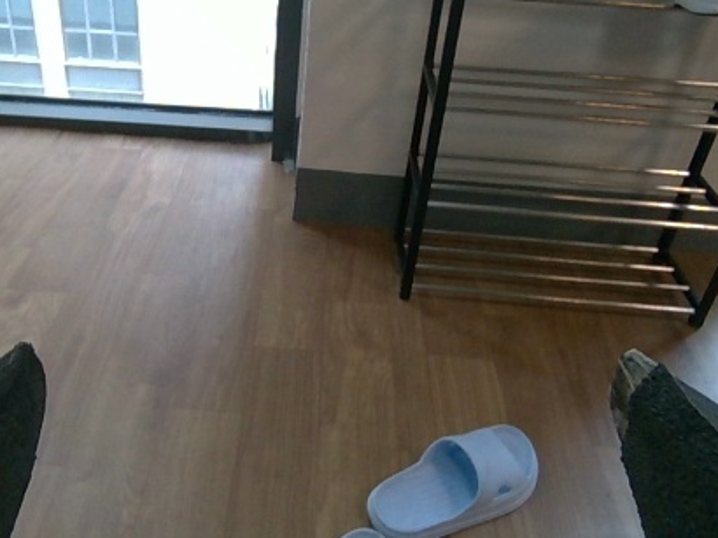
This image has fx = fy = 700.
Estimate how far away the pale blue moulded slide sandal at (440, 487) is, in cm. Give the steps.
Physical span ≈ 20.1 cm
Endpoints: (368, 513), (535, 454)
Apparent span = √((535 - 368)² + (513 - 454)²) = 177 px
Depth = focal length × physical span / apparent span = 700 × 20.1 / 177 = 79.5 cm
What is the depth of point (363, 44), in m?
1.144
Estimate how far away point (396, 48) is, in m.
1.139
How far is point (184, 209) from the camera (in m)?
1.287
